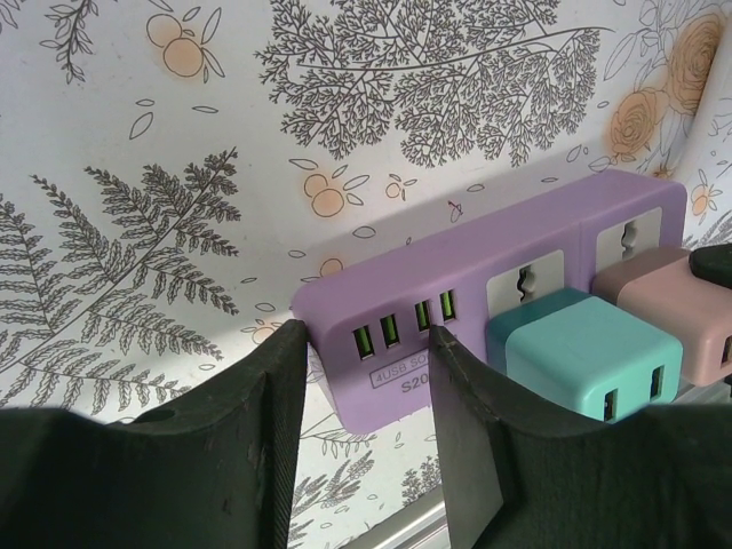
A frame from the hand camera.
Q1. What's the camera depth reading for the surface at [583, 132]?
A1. ~184 mm

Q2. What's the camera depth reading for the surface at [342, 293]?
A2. ~148 mm

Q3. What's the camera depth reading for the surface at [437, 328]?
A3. ~134 mm

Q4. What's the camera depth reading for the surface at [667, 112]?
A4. ~198 mm

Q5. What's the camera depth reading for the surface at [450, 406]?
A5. ~102 mm

